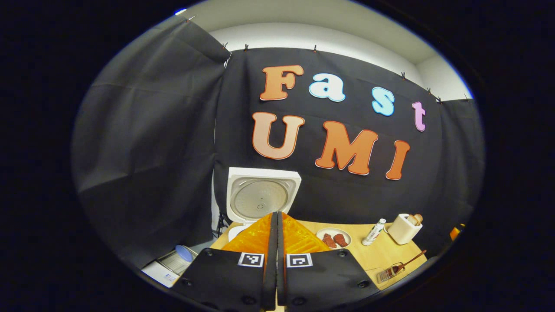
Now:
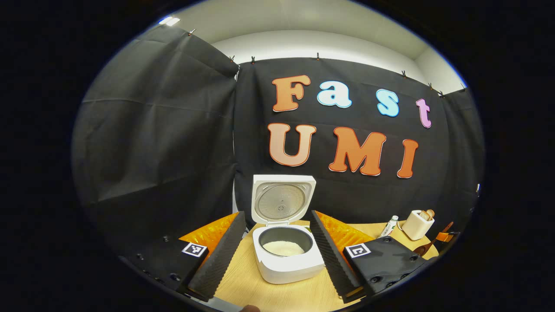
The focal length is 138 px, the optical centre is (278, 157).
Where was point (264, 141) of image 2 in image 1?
[247, 131]
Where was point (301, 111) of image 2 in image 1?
[291, 101]
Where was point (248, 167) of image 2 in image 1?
[229, 157]
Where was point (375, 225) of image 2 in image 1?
[360, 227]
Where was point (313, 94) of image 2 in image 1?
[305, 85]
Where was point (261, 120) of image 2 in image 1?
[246, 109]
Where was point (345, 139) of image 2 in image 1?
[335, 134]
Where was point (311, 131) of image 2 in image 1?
[299, 123]
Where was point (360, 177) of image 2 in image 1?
[347, 175]
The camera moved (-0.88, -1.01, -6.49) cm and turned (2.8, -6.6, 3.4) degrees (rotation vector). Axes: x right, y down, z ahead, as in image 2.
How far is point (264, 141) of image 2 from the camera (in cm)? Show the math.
In image 1: (247, 131)
Lens distortion: small
With the camera's turn undone = (247, 131) rotated by (-2.8, 6.6, -3.4) degrees = (262, 140)
Parallax in x = 262 - 264 = -2 px, too small to triangulate
Depth ~ 89.6 cm
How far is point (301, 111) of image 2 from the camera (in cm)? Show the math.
In image 1: (291, 101)
Lens distortion: too large to triangulate
Depth ~ 79.0 cm
